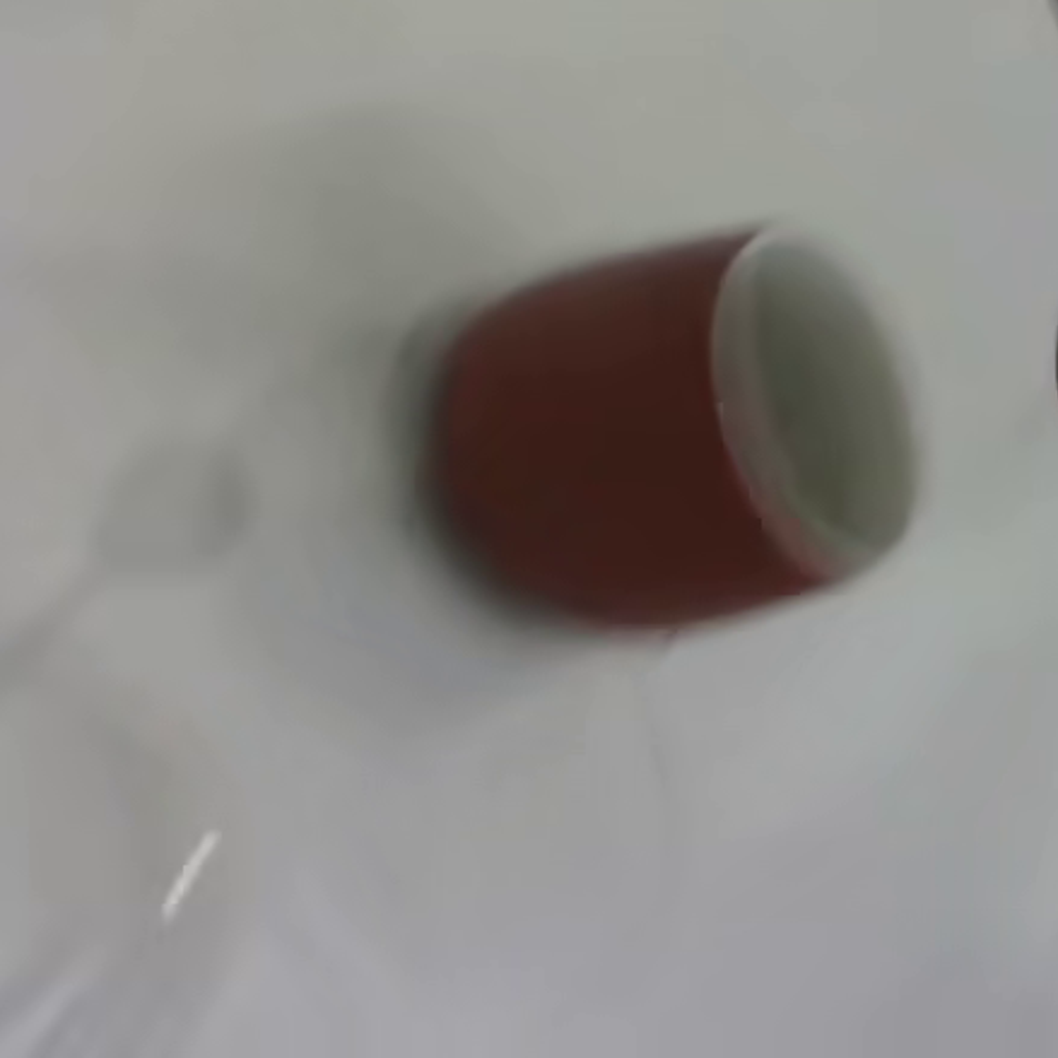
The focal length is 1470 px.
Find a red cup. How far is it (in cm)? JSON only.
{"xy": [671, 437], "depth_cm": 28.7}
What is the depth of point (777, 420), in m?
0.32
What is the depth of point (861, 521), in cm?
31.9
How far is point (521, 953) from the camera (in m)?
0.34
